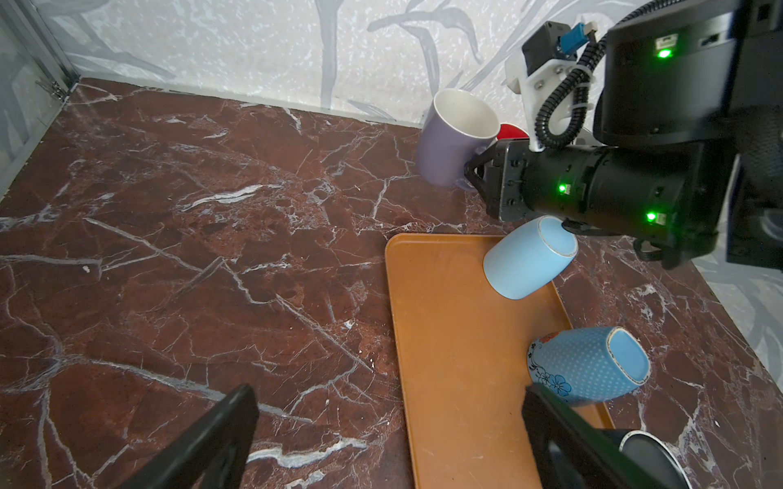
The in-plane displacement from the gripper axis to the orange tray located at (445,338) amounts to 0.074m to the right and 0.172m down.
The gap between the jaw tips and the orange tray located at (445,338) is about 0.274m.
